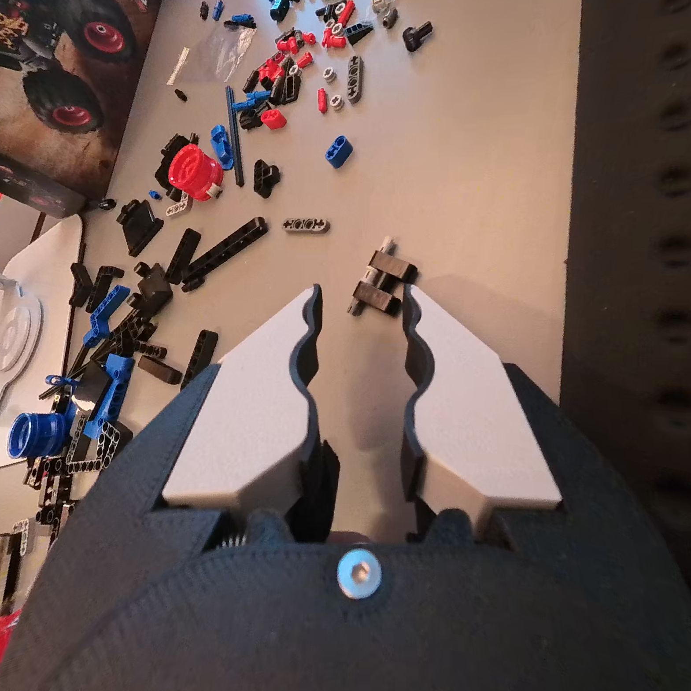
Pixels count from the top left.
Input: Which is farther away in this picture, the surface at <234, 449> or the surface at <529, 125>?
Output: the surface at <529, 125>
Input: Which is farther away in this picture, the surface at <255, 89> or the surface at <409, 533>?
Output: the surface at <255, 89>
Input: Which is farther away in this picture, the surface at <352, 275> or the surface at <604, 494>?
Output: the surface at <352, 275>
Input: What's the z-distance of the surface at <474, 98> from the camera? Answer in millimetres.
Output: 157 millimetres
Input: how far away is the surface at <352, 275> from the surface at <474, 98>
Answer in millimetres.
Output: 100 millimetres
